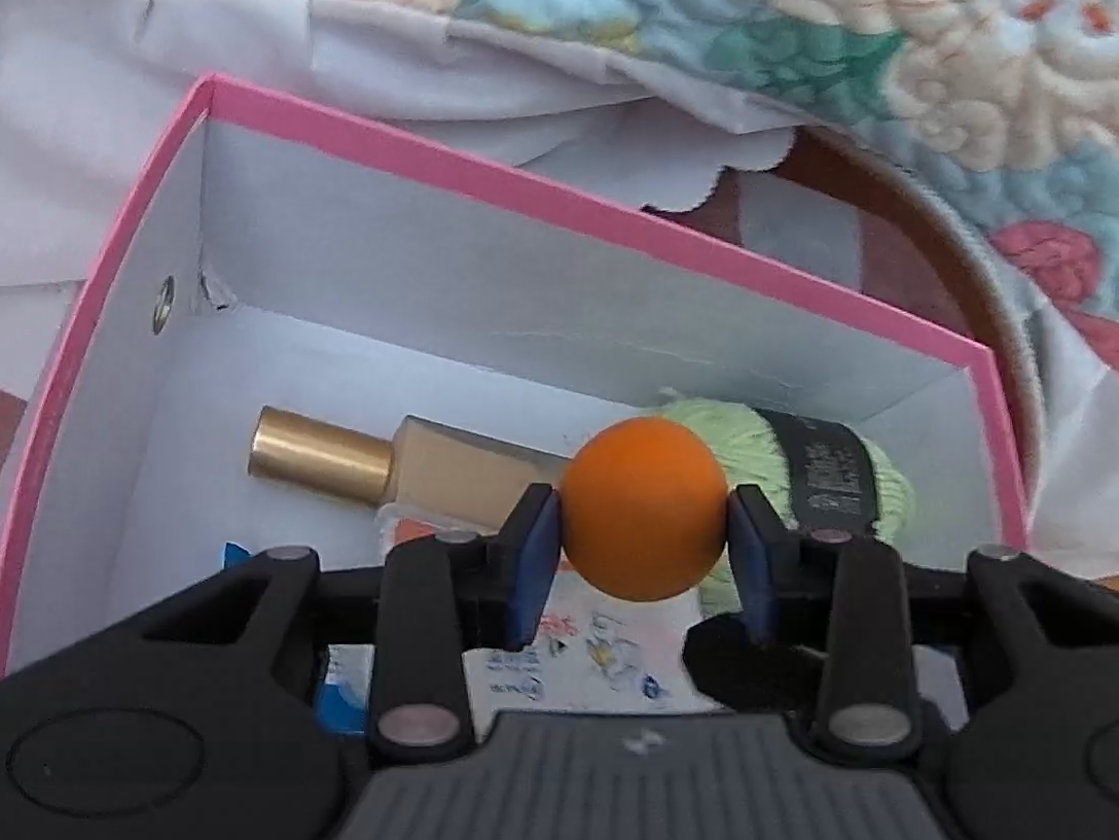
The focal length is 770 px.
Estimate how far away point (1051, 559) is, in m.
0.374
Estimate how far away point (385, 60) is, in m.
0.228
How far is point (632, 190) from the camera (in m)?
0.304
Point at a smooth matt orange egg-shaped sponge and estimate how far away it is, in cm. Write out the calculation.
Position in the image: (645, 494)
Edges: (643, 417), (643, 600)
Span in pixels = 600 − 417 = 183 px
Actual span ≈ 3.7 cm
Depth = focal length × actual span / span in pixels = 770 × 3.7 / 183 = 15.6 cm
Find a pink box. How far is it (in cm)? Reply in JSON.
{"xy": [354, 271], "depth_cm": 23.8}
